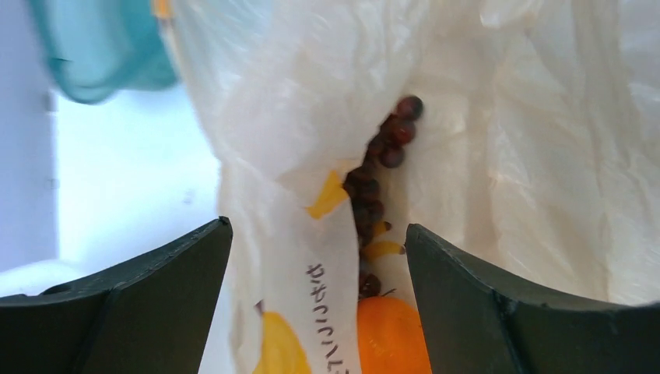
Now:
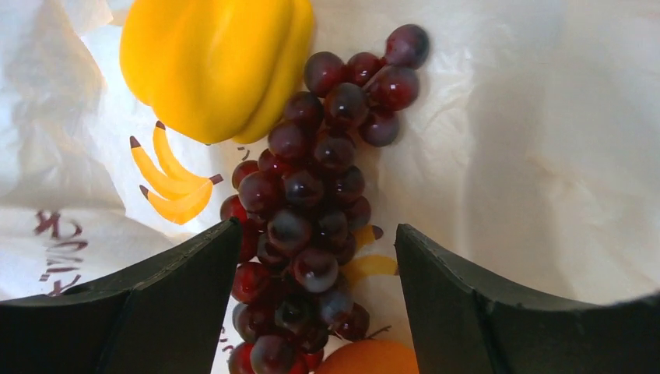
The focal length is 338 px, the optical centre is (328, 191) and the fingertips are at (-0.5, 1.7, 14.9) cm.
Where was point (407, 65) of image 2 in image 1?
[408, 118]
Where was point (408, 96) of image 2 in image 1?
[408, 136]
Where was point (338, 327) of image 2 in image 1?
[360, 288]
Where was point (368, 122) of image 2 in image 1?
[385, 152]
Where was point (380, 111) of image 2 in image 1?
[392, 146]
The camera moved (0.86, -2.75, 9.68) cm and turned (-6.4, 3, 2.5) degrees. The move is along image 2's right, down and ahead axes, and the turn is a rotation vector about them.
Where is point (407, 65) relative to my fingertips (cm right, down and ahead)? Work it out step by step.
In image 1: (408, 118)
Lens distortion: small
With the camera's turn undone = (408, 118) rotated by (6.4, -3, -2.5) degrees = (388, 75)
Disparity in x = 388 - 407 = -19 px
Pixels from centre = 388 - 328 = 60 px
Depth = (focal length * move right - pixels from centre * move ahead) / disparity = (338 * 0.86 - 60 * 9.68) / (-19) = (290.68 - 580.8) / (-19) = -290.12 / (-19) = 15.3 cm
Right of the camera = (x - centre x) * depth / focal length = (407 - 328) * 15.3 / 338 = 3.6 cm
Down from the camera = (y - centre y) * depth / focal length = (65 - 191) * 15.3 / 338 = -5.7 cm
From the fingertips = (right, down, depth) - fingertips = (3.6, -5.7, 15.3) - (-0.5, 1.7, 14.9) = (4.1, -7.4, 0.4) cm
Between the fingers? no
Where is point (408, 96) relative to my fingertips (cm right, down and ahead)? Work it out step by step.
In image 1: (408, 136)
Lens distortion: small
With the camera's turn undone = (408, 136) rotated by (6.4, -3, -2.5) degrees = (388, 94)
Disparity in x = 388 - 408 = -20 px
Pixels from centre = 388 - 328 = 60 px
Depth = (focal length * move right - pixels from centre * move ahead) / disparity = (338 * 0.86 - 60 * 9.68) / (-20) = (290.68 - 580.8) / (-20) = -290.12 / (-20) = 14.5 cm
Right of the camera = (x - centre x) * depth / focal length = (408 - 328) * 14.5 / 338 = 3.4 cm
Down from the camera = (y - centre y) * depth / focal length = (96 - 191) * 14.5 / 338 = -4.1 cm
From the fingertips = (right, down, depth) - fingertips = (3.4, -4.1, 14.5) - (-0.5, 1.7, 14.9) = (3.9, -5.8, -0.4) cm
Between the fingers? no
